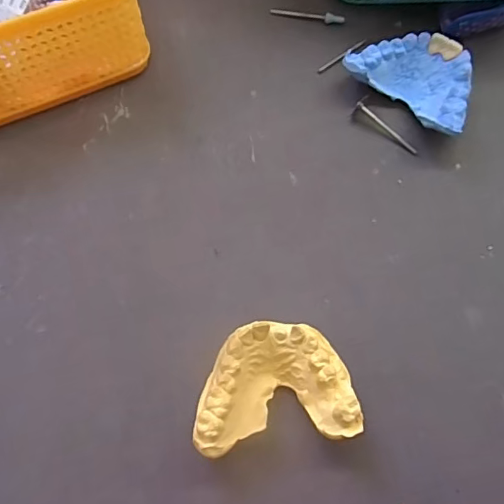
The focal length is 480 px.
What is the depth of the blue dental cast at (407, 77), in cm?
28.2
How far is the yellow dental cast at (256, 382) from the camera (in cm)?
21.8
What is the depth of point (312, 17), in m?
0.314
